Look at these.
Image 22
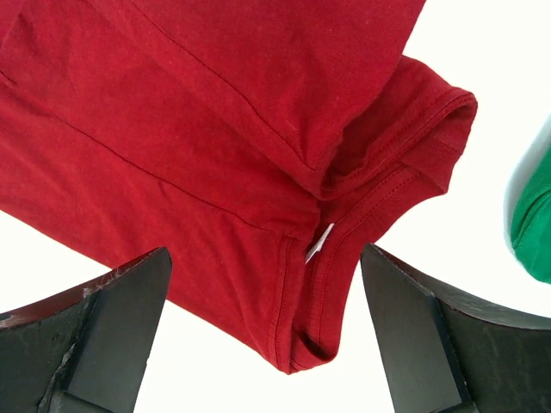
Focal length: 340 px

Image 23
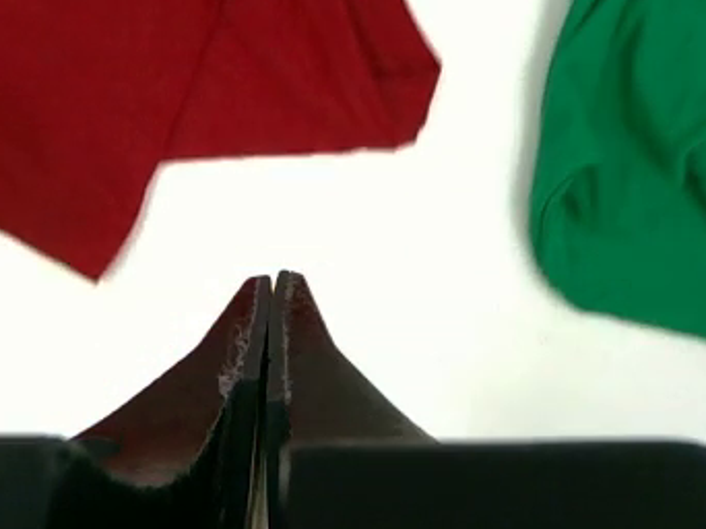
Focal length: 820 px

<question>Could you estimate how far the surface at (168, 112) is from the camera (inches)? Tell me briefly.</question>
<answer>Close to 13.5 inches.</answer>
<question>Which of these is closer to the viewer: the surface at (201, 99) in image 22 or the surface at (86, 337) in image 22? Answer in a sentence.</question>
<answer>The surface at (86, 337) in image 22 is in front.</answer>
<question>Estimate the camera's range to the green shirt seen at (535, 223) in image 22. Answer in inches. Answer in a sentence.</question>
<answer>Its depth is about 7.5 inches.</answer>
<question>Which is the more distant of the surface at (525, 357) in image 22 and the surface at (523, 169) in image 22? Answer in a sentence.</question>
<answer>The surface at (523, 169) in image 22 is the farther one.</answer>
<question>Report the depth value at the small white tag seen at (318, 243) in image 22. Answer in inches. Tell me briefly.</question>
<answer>8.9 inches, roughly.</answer>
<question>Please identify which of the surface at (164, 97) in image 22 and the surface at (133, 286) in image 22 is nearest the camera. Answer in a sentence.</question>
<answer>I'd say the surface at (133, 286) in image 22.</answer>
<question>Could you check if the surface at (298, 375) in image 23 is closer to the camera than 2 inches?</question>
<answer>No.</answer>
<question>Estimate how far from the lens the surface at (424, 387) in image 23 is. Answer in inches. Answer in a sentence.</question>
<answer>The surface at (424, 387) in image 23 sits about 15.7 inches away.</answer>
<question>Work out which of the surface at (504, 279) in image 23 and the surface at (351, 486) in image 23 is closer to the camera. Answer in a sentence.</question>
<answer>The closer one is the surface at (351, 486) in image 23.</answer>
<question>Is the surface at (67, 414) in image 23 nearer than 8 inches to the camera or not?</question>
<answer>No.</answer>
